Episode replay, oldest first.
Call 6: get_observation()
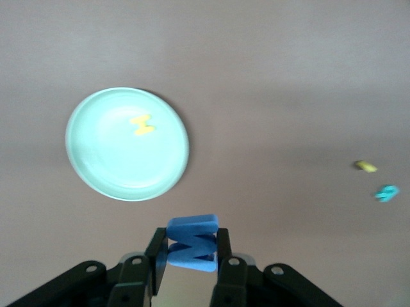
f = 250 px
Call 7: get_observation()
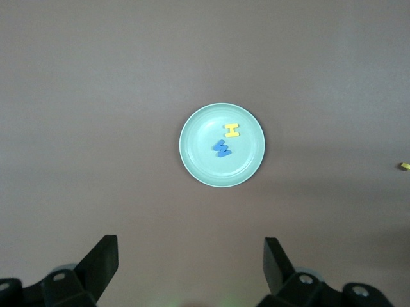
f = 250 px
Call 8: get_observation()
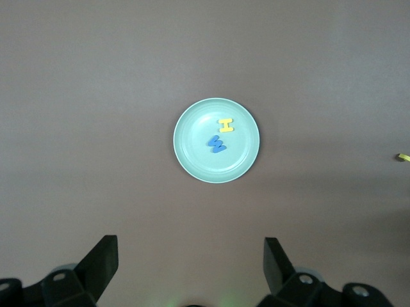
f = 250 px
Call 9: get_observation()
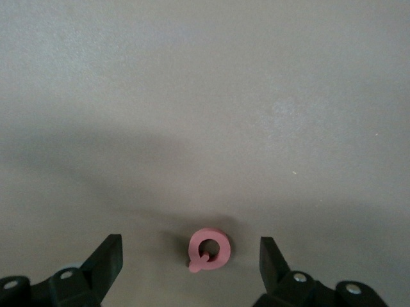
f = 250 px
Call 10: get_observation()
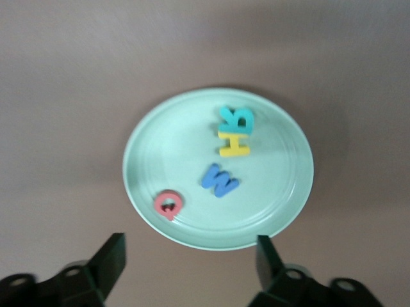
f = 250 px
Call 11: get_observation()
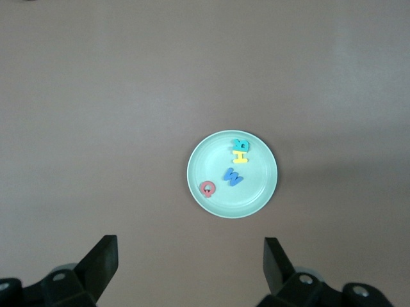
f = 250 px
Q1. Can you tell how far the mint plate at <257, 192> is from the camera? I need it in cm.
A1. The camera is 56 centimetres from the mint plate at <257, 192>.

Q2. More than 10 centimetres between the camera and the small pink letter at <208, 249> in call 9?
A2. yes

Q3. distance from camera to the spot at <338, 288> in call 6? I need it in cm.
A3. Roughly 57 centimetres.

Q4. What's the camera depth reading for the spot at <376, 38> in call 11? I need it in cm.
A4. Around 51 centimetres.

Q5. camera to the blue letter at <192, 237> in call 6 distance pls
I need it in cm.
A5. It's roughly 14 centimetres from the lens.

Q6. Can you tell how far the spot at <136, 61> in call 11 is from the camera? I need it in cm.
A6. About 56 centimetres from the camera.

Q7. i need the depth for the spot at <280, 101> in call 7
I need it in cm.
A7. It's 58 centimetres away.

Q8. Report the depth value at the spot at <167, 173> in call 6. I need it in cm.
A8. Estimated at 44 centimetres.

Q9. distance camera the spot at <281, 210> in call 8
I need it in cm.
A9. That's 62 centimetres.

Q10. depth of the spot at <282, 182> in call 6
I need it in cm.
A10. 48 centimetres, roughly.

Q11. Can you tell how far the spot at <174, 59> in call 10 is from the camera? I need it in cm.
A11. Looks like 23 centimetres.

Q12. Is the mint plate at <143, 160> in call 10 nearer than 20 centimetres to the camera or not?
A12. no

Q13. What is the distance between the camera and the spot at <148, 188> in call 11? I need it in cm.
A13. Depth: 60 centimetres.

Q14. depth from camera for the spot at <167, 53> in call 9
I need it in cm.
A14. Estimated at 18 centimetres.

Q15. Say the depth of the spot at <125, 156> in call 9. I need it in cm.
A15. It's 19 centimetres away.

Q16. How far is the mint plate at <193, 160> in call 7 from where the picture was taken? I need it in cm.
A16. It's about 61 centimetres away.

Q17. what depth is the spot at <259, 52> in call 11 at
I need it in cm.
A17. It's about 53 centimetres away.

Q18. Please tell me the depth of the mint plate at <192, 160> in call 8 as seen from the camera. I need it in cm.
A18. 60 centimetres or so.

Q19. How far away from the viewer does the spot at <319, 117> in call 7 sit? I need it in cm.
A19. Maybe 58 centimetres.

